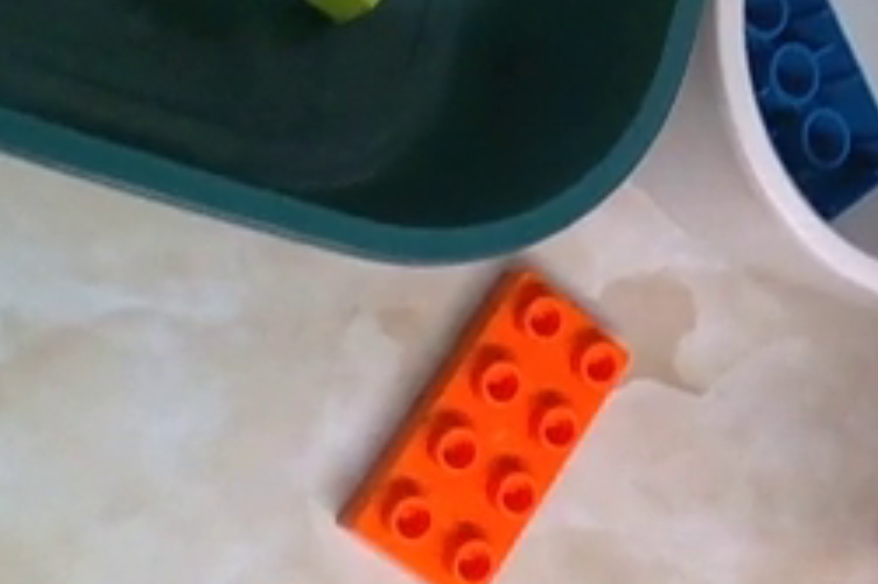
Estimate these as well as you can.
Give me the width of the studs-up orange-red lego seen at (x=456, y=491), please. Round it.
3 centimetres

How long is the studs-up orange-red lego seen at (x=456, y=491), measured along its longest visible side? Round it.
6 centimetres

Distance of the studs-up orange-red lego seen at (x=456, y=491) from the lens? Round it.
27 centimetres

